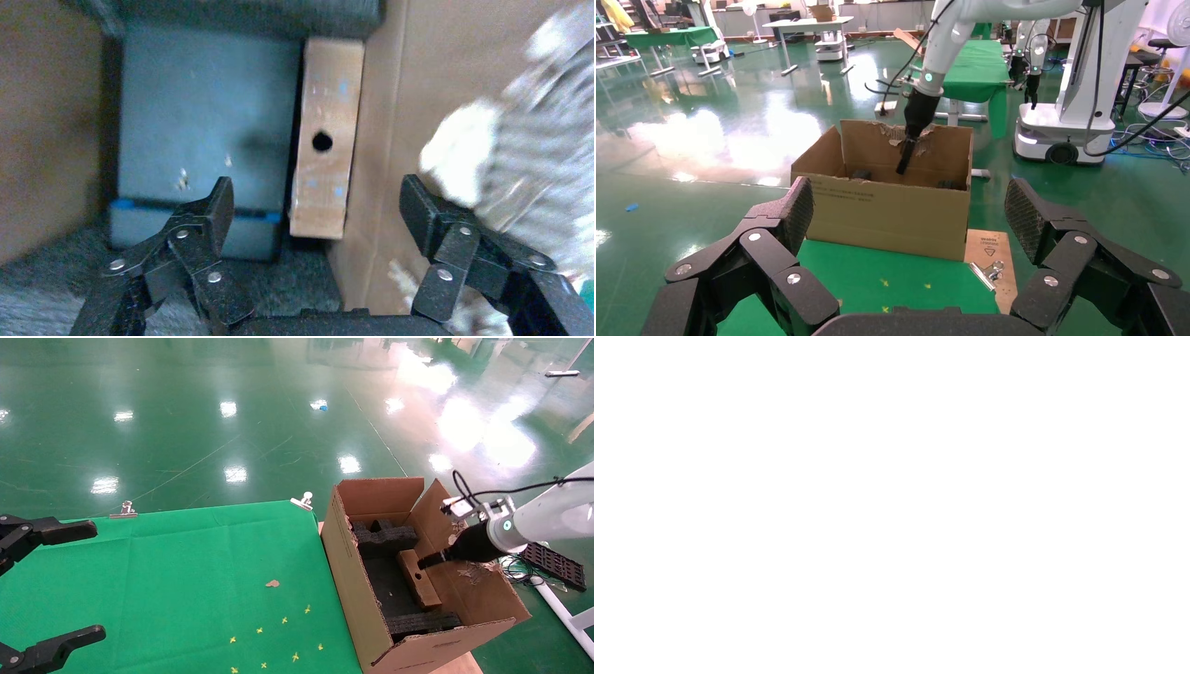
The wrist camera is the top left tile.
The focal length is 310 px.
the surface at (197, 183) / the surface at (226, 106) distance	78 millimeters
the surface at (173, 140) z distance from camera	289 millimeters
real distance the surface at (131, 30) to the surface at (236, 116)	120 millimeters
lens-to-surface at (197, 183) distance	295 millimeters
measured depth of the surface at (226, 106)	286 millimeters
